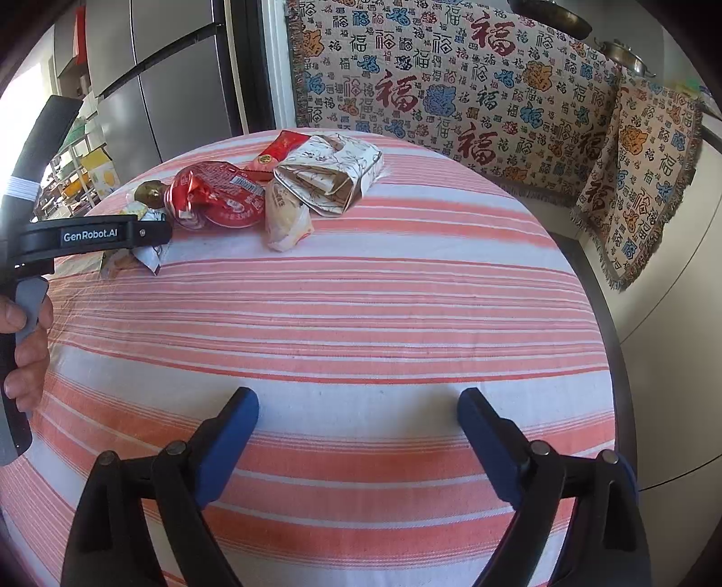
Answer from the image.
[request] Could you estimate how far the surface at 563,269 is from the camera? Tell me briefly.
[reply] Looks like 171 mm.
[request] Which object, the surface at 356,427 or the surface at 383,167, has more distance to the camera? Tell me briefly.
[reply] My answer is the surface at 383,167.
[request] Give me the depth of the surface at 258,335. Tell me briefly.
[reply] Estimated at 137 mm.
[request] Need to know the nearer one: the surface at 465,370 or the surface at 548,303. Tell me briefly.
[reply] The surface at 465,370 is the nearer one.
[request] Please give distance of the surface at 465,370 from the surface at 356,427. Tell me briefly.
[reply] About 58 mm, straight-line.
[request] Camera distance of the surface at 336,305? Tell me briefly.
[reply] 149 mm or so.
